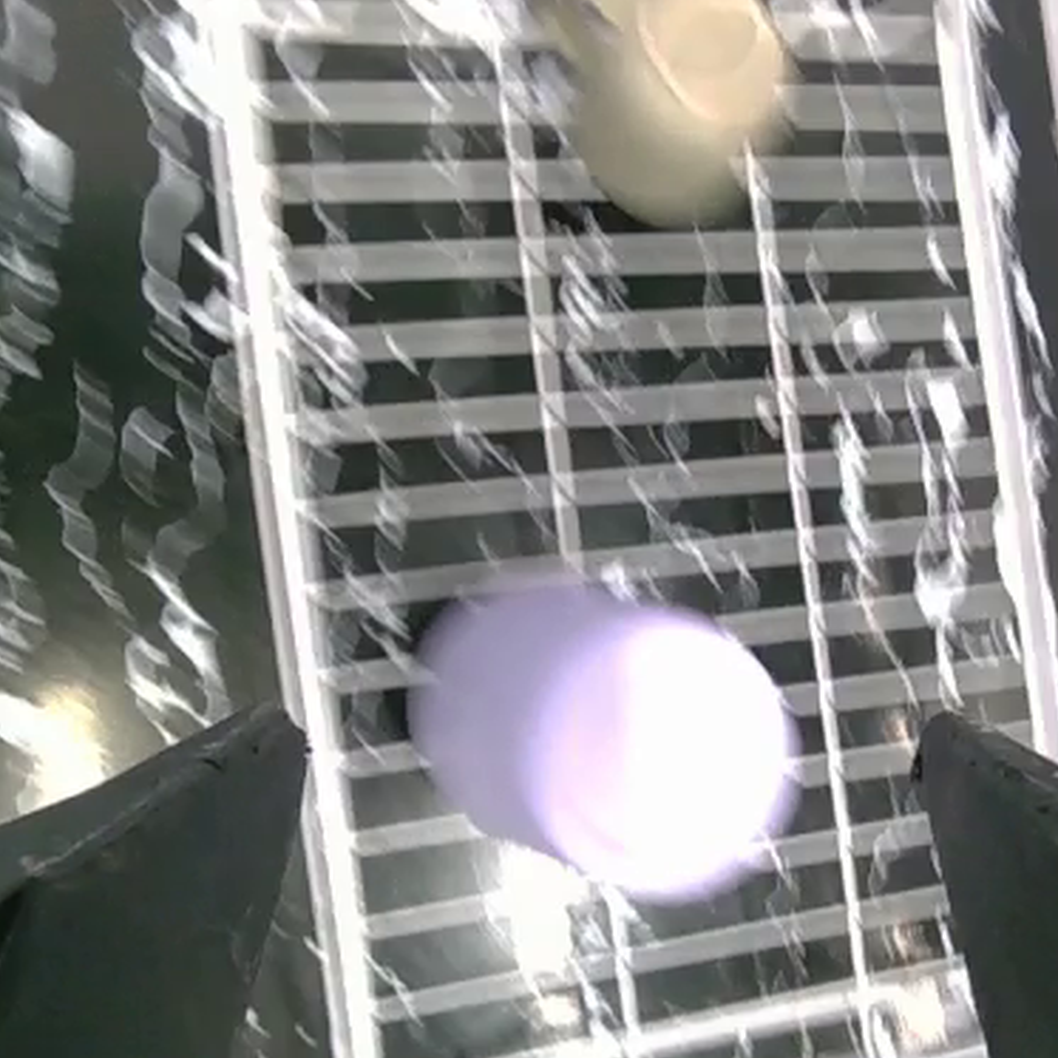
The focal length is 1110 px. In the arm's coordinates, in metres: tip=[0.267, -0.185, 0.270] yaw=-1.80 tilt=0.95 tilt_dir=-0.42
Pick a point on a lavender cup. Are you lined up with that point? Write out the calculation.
Lavender cup: at (602, 733)
Going straight down, the gripper lands at: (444, 688)
Offset right in the picture ≈ 0.020 m
Offset up in the picture ≈ -0.005 m
Picture right, in the arm's axes = (cos(yaw), sin(yaw)) = (cos(-1.80), sin(-1.80)) = (-0.227, -0.974)
Picture up, in the arm's axes = (-sin(yaw), cos(yaw)) = (0.974, -0.227)
Move = offset right × picture right + offset up × picture up = 0.020 × (-0.227, -0.974) + (-0.005) × (0.974, -0.227) = (-0.009, -0.018) m
Target = tip + move = (0.267, -0.185) + (-0.009, -0.018) = (0.258, -0.203) m
Length of the move = √((-0.009)² + (-0.018)²) = 0.02012 m
Lined up (within 0.02 m)? 0.02012 ≥ 0.02, so no
